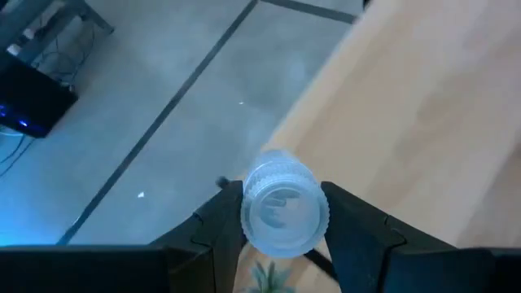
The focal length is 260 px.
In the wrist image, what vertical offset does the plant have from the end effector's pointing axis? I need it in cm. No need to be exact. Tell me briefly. You need 20 cm down.
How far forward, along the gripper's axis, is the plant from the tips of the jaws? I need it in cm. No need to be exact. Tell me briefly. Around 14 cm to go.
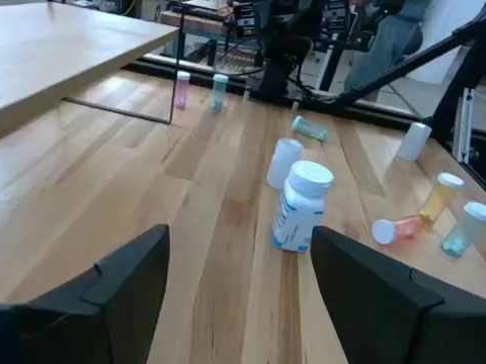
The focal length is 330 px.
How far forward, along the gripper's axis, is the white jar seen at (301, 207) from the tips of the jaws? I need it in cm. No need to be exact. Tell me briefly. Around 18 cm to go.
